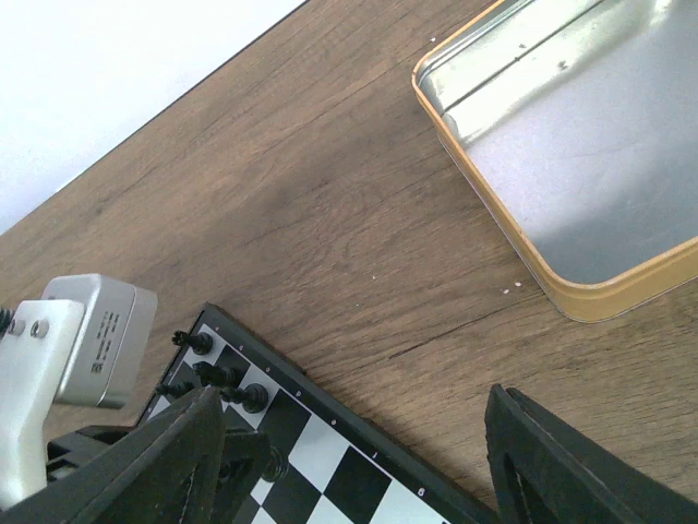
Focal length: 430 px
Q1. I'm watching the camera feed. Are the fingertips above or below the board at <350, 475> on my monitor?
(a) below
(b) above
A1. (b) above

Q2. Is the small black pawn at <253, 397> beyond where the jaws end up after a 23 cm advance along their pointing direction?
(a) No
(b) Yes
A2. (a) No

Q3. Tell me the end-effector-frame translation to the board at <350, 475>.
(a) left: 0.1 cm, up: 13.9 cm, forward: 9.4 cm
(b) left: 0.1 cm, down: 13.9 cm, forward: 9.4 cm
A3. (b) left: 0.1 cm, down: 13.9 cm, forward: 9.4 cm

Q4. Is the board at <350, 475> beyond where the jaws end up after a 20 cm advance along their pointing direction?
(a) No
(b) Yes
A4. (a) No

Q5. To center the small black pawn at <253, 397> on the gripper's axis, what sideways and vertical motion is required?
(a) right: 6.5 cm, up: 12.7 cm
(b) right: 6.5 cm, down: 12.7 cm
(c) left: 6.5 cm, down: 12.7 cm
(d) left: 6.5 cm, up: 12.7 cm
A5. (c) left: 6.5 cm, down: 12.7 cm

